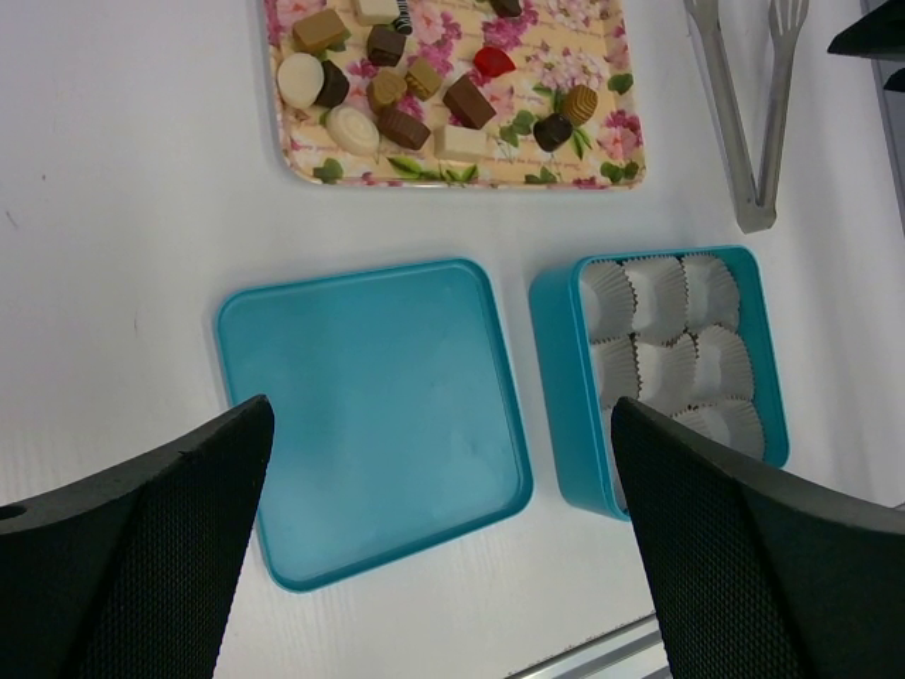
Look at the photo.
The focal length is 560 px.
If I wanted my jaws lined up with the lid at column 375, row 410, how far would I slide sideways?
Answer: Left by 47 millimetres
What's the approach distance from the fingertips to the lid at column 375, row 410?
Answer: About 118 millimetres
